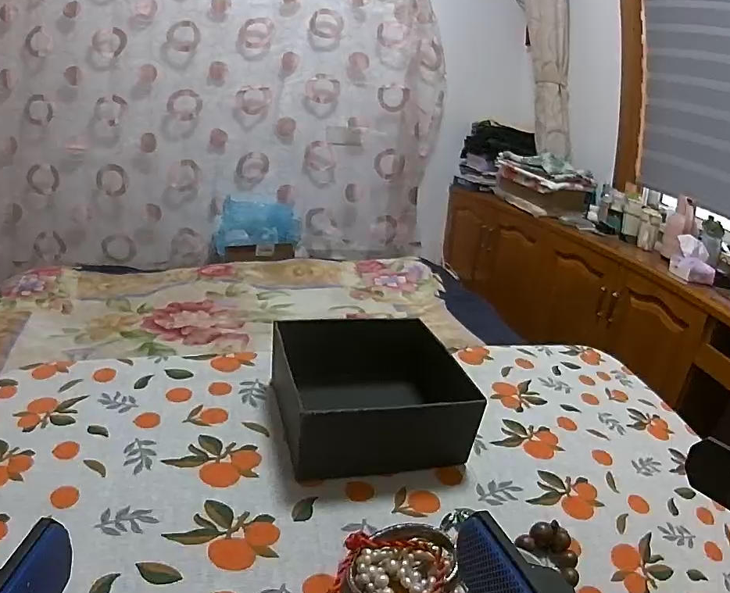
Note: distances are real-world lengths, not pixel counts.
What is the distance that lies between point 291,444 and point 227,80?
2007 millimetres

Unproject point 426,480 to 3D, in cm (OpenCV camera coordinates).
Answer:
(4.5, 12.3, 31.1)

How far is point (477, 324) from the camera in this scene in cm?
133.1

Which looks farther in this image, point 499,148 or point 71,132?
point 499,148

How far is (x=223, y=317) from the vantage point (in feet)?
3.910

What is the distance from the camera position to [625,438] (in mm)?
389

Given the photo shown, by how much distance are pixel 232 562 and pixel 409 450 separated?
137mm

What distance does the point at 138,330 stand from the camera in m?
1.074

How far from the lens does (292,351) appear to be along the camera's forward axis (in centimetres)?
39.1

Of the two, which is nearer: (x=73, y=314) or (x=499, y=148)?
(x=73, y=314)

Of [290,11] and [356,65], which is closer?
[290,11]

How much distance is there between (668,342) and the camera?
4.126 ft

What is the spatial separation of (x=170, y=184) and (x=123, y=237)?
1.055 ft

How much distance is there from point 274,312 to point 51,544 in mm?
1180

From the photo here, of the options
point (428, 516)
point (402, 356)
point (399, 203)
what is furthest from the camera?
point (399, 203)

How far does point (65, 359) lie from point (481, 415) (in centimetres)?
92.4

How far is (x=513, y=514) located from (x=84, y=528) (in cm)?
27.7

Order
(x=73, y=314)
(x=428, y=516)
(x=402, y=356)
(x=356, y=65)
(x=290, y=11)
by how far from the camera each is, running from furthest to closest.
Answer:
(x=356, y=65) > (x=290, y=11) > (x=73, y=314) > (x=402, y=356) > (x=428, y=516)

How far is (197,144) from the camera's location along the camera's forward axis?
1.973 meters

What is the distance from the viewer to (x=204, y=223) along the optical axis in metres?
2.100

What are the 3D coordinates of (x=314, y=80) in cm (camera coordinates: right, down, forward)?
(-18.4, -99.5, 204.5)

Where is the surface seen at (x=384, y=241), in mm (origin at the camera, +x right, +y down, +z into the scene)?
(102, -273, 2362)

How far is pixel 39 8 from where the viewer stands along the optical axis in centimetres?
146.9
